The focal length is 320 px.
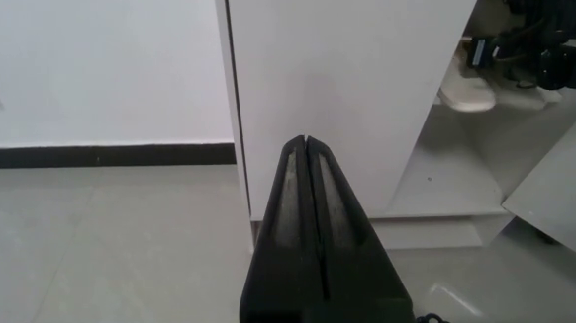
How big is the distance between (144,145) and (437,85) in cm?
53.3

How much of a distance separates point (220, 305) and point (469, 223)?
1.537ft

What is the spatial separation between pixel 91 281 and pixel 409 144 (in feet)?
1.760

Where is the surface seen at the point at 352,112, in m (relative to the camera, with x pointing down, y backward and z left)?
(-0.051, -0.335, -0.066)

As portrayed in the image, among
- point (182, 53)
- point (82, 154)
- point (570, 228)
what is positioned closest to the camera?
point (570, 228)

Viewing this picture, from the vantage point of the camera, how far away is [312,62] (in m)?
0.291

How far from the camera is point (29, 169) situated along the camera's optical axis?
65.5 cm

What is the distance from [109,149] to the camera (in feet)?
2.065

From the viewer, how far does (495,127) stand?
0.521 metres

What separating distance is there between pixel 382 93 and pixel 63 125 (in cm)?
58.6

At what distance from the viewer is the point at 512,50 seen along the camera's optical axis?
13.39 inches

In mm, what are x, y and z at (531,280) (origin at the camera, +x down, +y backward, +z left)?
(201, -552, -412)

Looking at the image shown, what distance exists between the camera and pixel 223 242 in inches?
22.62

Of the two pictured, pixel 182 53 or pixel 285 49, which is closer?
pixel 285 49

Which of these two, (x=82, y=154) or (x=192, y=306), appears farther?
(x=82, y=154)

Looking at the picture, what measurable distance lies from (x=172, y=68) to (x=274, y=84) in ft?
0.976

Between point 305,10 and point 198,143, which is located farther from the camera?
point 198,143

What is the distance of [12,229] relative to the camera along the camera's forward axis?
0.576 meters

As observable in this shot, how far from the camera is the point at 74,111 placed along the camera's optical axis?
574 mm

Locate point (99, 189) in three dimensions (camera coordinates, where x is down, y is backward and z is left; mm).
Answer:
(55, -632, 377)

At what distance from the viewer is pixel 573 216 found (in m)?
0.416

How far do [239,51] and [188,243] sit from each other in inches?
15.88

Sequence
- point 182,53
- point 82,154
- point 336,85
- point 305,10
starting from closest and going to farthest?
point 305,10
point 336,85
point 182,53
point 82,154
